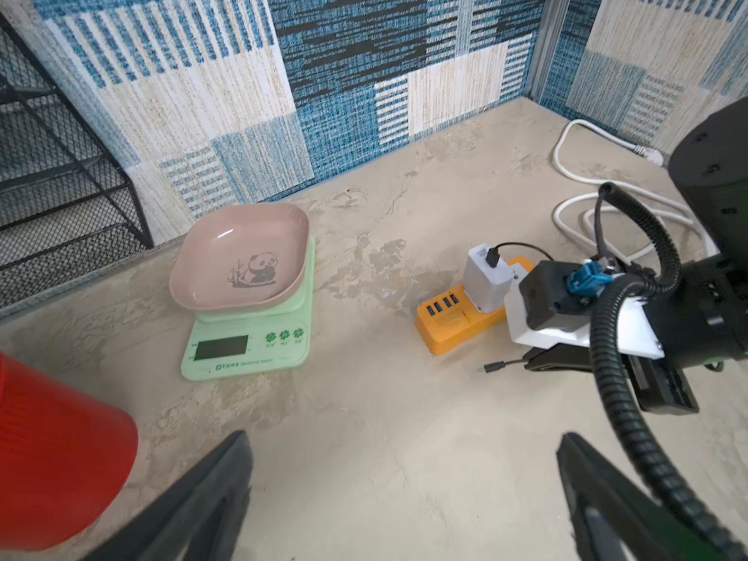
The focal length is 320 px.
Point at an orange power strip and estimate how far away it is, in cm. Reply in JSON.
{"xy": [450, 322], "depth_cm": 34.3}
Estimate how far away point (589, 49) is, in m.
0.648
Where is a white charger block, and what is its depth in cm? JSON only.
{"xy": [485, 281], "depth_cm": 32.7}
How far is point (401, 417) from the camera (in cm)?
31.4
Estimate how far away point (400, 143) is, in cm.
63.2
